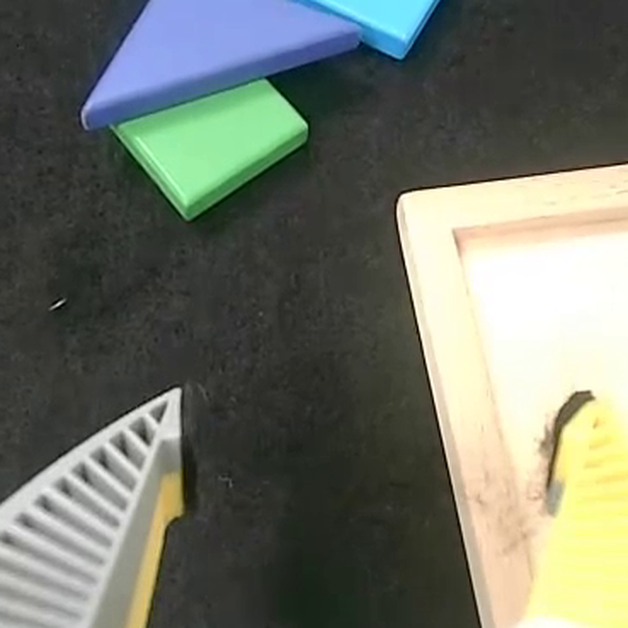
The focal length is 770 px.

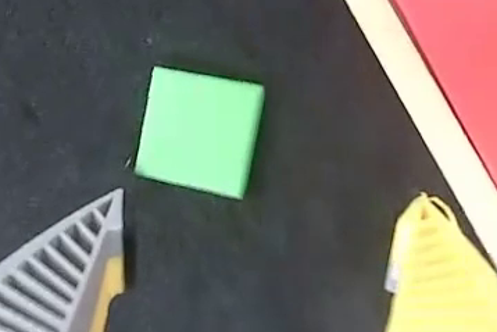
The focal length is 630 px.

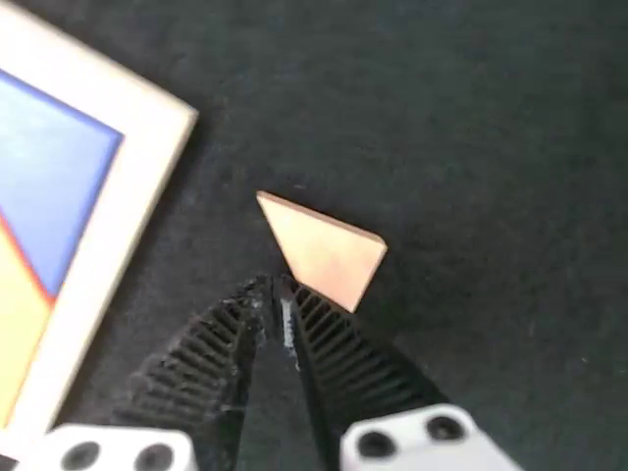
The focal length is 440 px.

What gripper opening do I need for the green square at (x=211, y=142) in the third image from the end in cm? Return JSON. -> {"result_cm": 2.2}
